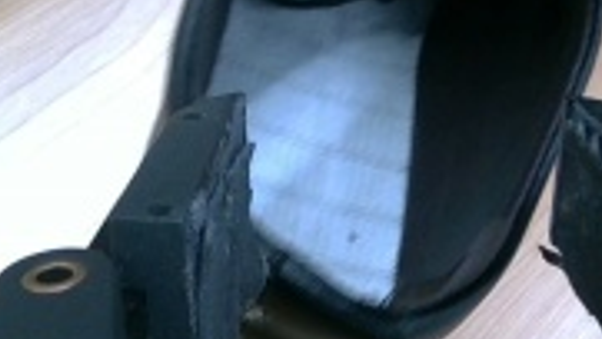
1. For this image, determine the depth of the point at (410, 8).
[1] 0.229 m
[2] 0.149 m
1
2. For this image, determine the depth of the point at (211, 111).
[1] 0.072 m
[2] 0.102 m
2
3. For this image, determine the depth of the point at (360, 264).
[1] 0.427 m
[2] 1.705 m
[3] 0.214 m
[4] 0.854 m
3
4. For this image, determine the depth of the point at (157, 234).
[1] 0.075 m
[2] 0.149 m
1
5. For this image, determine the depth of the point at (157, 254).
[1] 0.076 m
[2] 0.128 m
1
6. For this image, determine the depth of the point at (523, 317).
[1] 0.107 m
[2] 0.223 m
2
